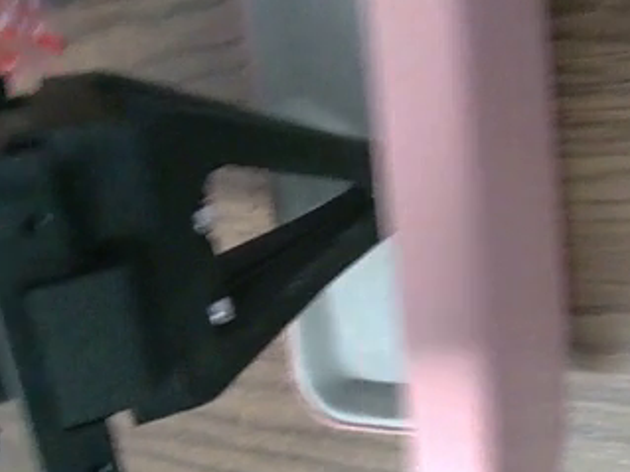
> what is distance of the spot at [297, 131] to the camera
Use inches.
6.8 inches
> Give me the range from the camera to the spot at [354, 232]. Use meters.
0.189 meters
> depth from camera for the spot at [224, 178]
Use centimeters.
24.9 centimeters
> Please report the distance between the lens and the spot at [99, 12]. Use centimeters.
26.8 centimeters
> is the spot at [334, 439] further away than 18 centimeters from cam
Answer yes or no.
yes
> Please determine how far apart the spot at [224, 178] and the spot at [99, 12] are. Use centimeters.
7.2 centimeters
